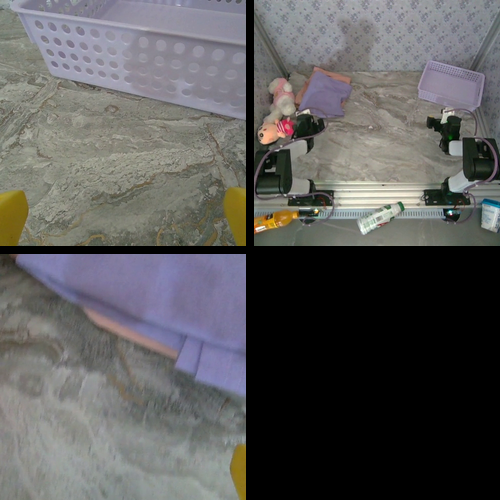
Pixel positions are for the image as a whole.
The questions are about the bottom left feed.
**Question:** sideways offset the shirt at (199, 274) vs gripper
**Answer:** For the shirt at (199, 274): 5.5 centimetres right.

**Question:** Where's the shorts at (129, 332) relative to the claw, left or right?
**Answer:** It's right for the shorts at (129, 332).

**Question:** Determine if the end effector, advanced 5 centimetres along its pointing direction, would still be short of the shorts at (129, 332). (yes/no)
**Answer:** yes

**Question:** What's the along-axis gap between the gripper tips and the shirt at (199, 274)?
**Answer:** Around 8.3 centimetres to go.

